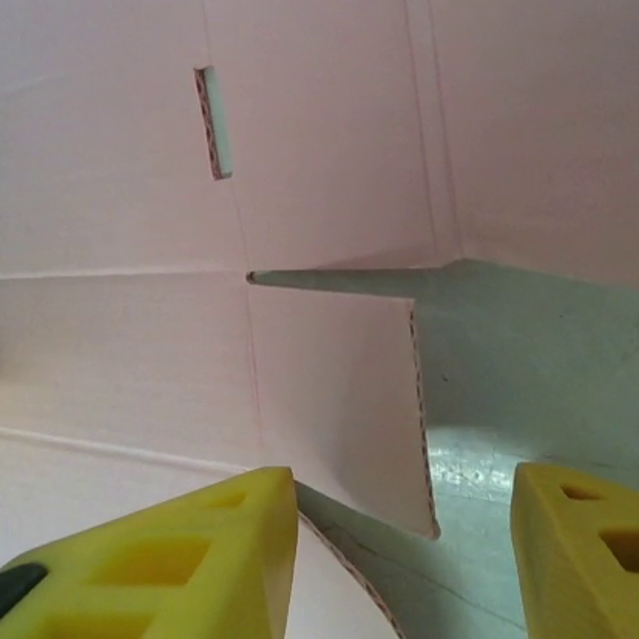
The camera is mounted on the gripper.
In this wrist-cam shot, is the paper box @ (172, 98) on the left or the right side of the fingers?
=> left
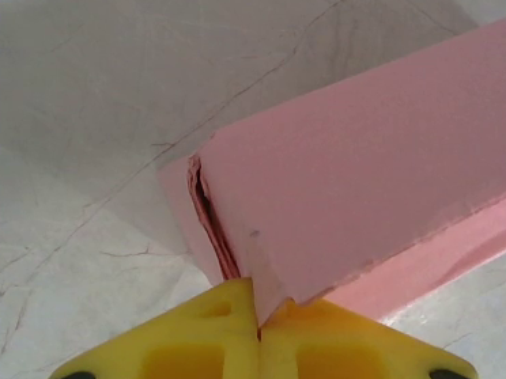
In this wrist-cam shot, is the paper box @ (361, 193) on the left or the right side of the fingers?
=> right
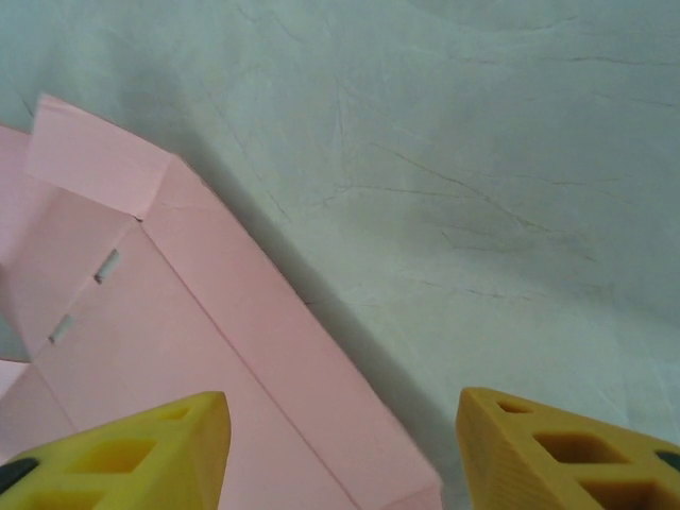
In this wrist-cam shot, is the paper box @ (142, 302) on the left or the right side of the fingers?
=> left
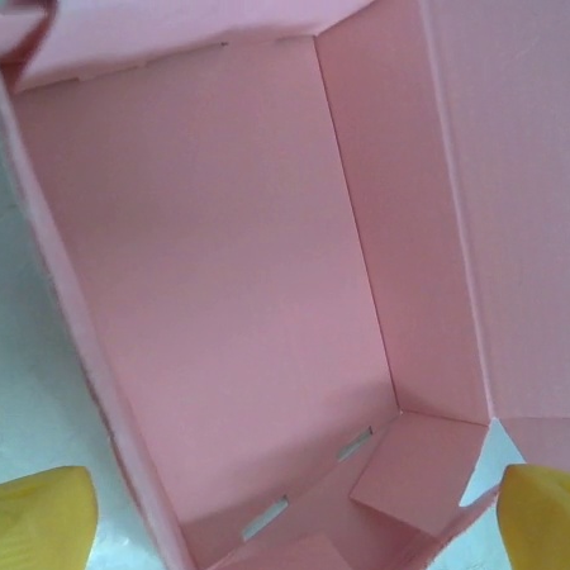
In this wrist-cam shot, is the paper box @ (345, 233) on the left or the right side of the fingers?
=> right
